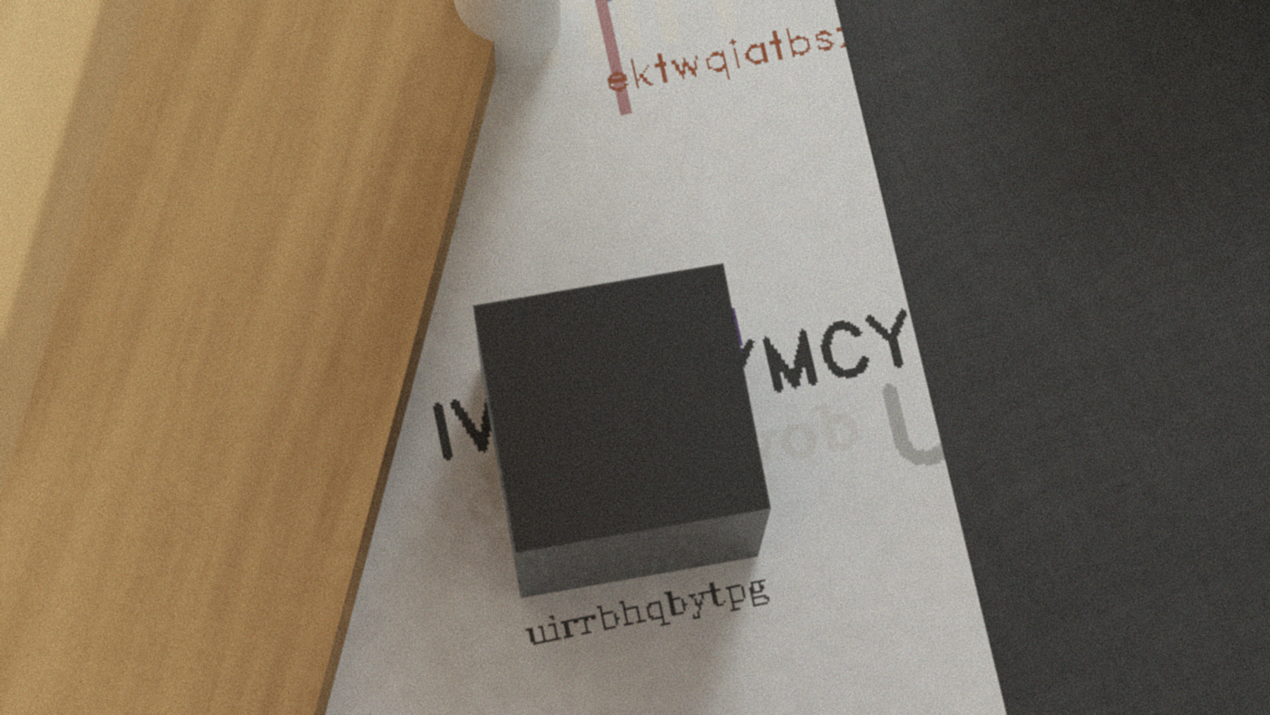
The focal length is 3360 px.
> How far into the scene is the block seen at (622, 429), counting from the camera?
Maybe 47.5 cm.
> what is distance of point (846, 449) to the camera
The depth is 51.2 cm.
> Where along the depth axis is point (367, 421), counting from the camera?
Looks like 49.8 cm.
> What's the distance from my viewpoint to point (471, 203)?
Point (471, 203) sits about 52.1 cm away.
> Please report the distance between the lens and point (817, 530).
50.9 cm, roughly.
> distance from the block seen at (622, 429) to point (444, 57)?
They're about 7.2 cm apart.
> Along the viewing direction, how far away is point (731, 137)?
I'd estimate 52.4 cm.
